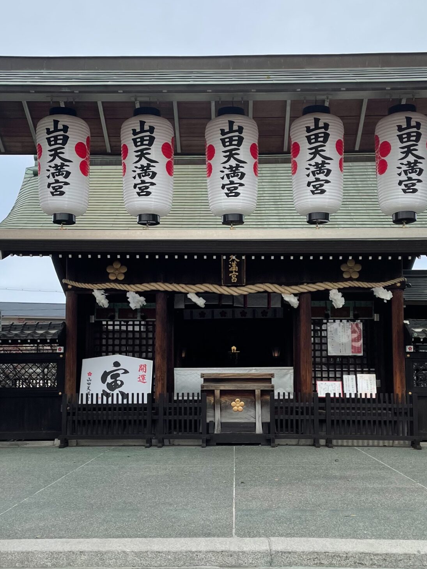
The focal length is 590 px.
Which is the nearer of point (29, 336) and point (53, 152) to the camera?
point (53, 152)

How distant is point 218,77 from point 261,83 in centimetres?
47

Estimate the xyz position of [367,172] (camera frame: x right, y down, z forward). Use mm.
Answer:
(3872, -2773, 15018)

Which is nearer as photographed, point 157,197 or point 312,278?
point 157,197

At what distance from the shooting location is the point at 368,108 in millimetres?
6318

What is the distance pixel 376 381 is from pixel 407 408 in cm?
146

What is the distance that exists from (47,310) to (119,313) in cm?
3277

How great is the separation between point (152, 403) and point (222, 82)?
761 centimetres

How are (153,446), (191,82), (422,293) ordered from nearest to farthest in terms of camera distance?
(191,82) → (153,446) → (422,293)

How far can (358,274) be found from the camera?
12769 mm

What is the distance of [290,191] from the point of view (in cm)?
1446

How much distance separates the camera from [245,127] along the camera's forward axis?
586 centimetres

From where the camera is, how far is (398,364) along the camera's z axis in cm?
1236

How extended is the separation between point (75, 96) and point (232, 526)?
4.23 metres

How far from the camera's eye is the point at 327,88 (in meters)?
5.49

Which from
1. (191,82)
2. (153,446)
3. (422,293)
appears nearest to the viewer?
(191,82)

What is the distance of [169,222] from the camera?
13.0 meters

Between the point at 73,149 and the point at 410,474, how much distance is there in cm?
619

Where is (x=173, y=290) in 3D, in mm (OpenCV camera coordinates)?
(-847, 144, 12618)

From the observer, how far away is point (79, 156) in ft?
19.6

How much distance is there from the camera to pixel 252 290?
1260cm

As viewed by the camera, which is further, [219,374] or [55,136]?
[219,374]

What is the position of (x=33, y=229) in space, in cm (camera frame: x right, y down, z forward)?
(-173, -52, 573)
